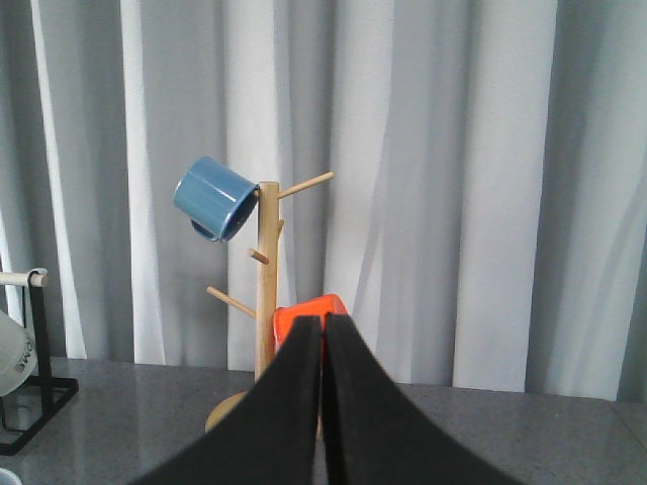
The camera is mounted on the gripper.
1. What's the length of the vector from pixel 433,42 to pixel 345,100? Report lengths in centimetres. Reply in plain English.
Best guess: 12 cm.
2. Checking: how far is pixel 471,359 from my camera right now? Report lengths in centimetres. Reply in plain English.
That's 67 cm.
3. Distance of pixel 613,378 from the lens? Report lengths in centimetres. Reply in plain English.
It's roughly 67 cm from the lens.
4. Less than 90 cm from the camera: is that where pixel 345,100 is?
Yes
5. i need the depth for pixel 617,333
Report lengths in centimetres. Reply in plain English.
The camera is 64 cm from pixel 617,333.
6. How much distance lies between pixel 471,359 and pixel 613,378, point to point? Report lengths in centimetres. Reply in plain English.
About 19 cm, straight-line.
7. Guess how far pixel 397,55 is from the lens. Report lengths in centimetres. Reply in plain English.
Looks like 58 cm.
